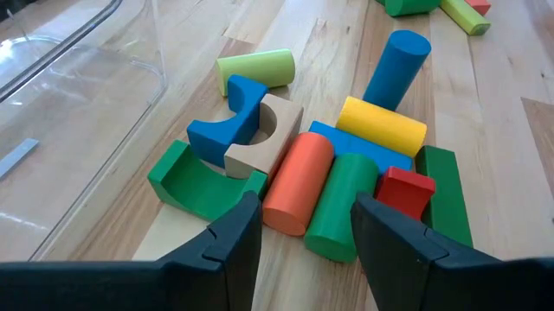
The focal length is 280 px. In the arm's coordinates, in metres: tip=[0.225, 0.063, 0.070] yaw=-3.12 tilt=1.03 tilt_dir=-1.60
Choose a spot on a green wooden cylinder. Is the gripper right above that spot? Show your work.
Green wooden cylinder: at (355, 169)
Spot straight below the gripper: (289, 261)
Error right in the picture ≈ 0.037 m
Error up in the picture ≈ 0.045 m
Picture right, in the arm's axes = (cos(yaw), sin(yaw)) = (cos(-3.12), sin(-3.12)) = (-1.000, -0.022)
Picture up, in the arm's axes = (-sin(yaw), cos(yaw)) = (0.022, -1.000)
Move = error right × picture right + error up × picture up = 0.037 × (-1.000, -0.022) + 0.045 × (0.022, -1.000) = (-0.036, -0.046) m
New position = tip + move = (0.225, 0.063) + (-0.036, -0.046) = (0.189, 0.017) m
Length of the move = √((-0.036)² + (-0.046)²) = 0.058 m
Lined up (within 0.02 m)? 0.058 ≥ 0.02, so no
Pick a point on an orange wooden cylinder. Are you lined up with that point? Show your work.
Orange wooden cylinder: at (297, 186)
Spot straight below the gripper: (289, 261)
Error right in the picture ≈ 0.002 m
Error up in the picture ≈ 0.032 m
Picture right, in the arm's axes = (cos(yaw), sin(yaw)) = (cos(-3.12), sin(-3.12)) = (-1.000, -0.022)
Picture up, in the arm's axes = (-sin(yaw), cos(yaw)) = (0.022, -1.000)
Move = error right × picture right + error up × picture up = 0.002 × (-1.000, -0.022) + 0.032 × (0.022, -1.000) = (-0.001, -0.032) m
New position = tip + move = (0.225, 0.063) + (-0.001, -0.032) = (0.224, 0.031) m
Length of the move = √((-0.001)² + (-0.032)²) = 0.032 m
Lined up (within 0.02 m)? 0.032 ≥ 0.02, so no
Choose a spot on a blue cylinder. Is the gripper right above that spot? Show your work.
Blue cylinder: at (407, 51)
Spot straight below the gripper: (289, 261)
Error right in the picture ≈ 0.077 m
Error up in the picture ≈ 0.121 m
Picture right, in the arm's axes = (cos(yaw), sin(yaw)) = (cos(-3.12), sin(-3.12)) = (-1.000, -0.022)
Picture up, in the arm's axes = (-sin(yaw), cos(yaw)) = (0.022, -1.000)
Move = error right × picture right + error up × picture up = 0.077 × (-1.000, -0.022) + 0.121 × (0.022, -1.000) = (-0.074, -0.123) m
New position = tip + move = (0.225, 0.063) + (-0.074, -0.123) = (0.151, -0.060) m
Length of the move = √((-0.074)² + (-0.123)²) = 0.144 m
Lined up (within 0.02 m)? 0.144 ≥ 0.02, so no
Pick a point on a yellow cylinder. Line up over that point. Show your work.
Yellow cylinder: at (368, 121)
Spot straight below the gripper: (289, 261)
Error right in the picture ≈ 0.056 m
Error up in the picture ≈ 0.094 m
Picture right, in the arm's axes = (cos(yaw), sin(yaw)) = (cos(-3.12), sin(-3.12)) = (-1.000, -0.022)
Picture up, in the arm's axes = (-sin(yaw), cos(yaw)) = (0.022, -1.000)
Move = error right × picture right + error up × picture up = 0.056 × (-1.000, -0.022) + 0.094 × (0.022, -1.000) = (-0.054, -0.095) m
New position = tip + move = (0.225, 0.063) + (-0.054, -0.095) = (0.171, -0.032) m
Length of the move = √((-0.054)² + (-0.095)²) = 0.109 m
Lined up already (within 0.02 m)? 0.109 ≥ 0.02, so no
